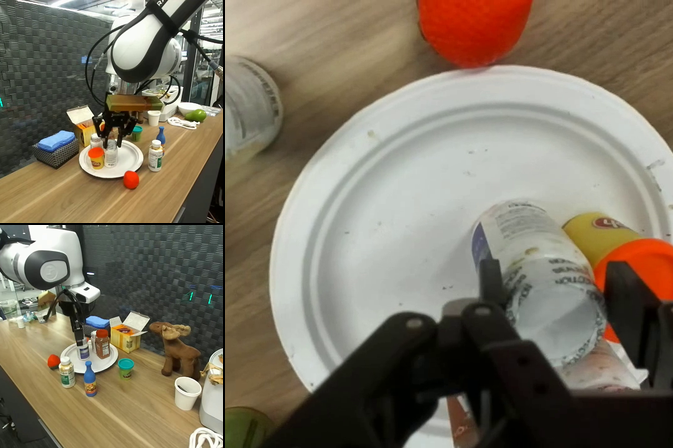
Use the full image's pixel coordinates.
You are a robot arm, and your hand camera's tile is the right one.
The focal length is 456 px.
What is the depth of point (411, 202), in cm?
22.7
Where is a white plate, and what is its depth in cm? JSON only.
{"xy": [370, 218], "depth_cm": 22.7}
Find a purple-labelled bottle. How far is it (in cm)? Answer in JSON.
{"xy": [543, 264], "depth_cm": 16.0}
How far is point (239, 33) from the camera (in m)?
0.19
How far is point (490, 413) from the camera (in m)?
0.10
